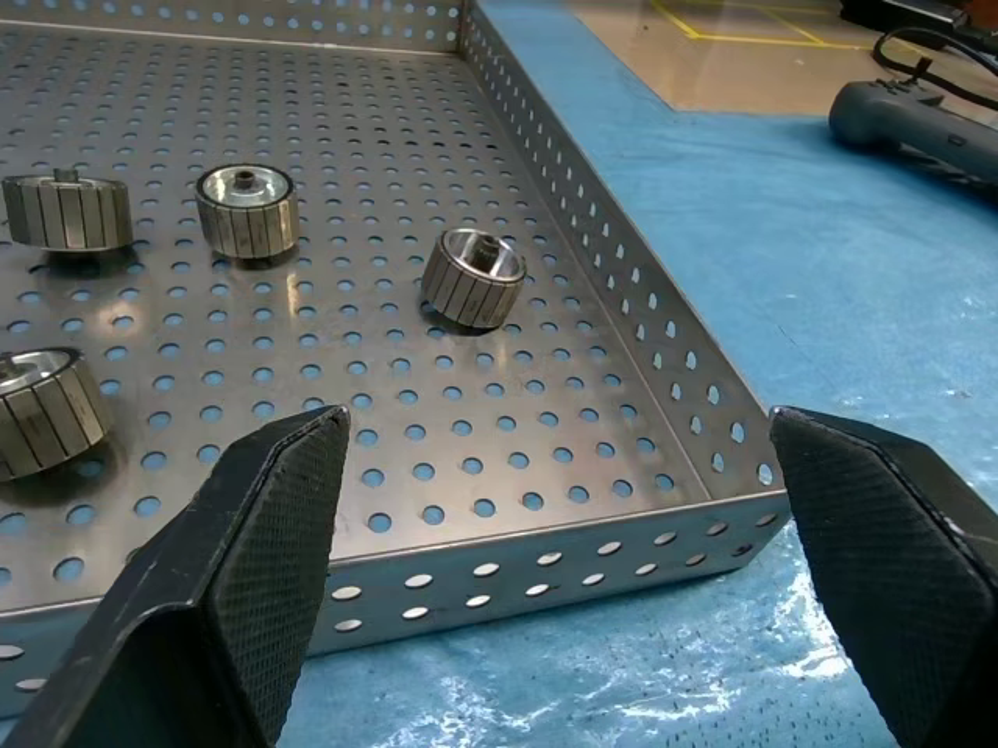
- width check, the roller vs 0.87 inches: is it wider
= yes
